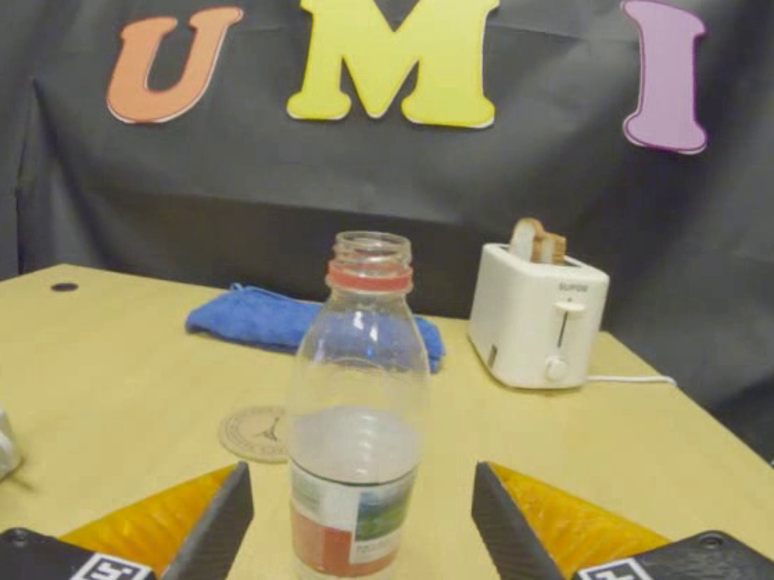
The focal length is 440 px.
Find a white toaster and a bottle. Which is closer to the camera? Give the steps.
White toaster: pixel (537, 301), depth ≈ 47.5 cm
Bottle: pixel (358, 394), depth ≈ 15.9 cm
Depths: 15.9 < 47.5
Closer: bottle
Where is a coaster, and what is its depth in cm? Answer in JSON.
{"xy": [247, 429], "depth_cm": 36.2}
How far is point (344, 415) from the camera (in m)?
0.160
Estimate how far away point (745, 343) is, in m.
0.558
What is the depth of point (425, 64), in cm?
66.0
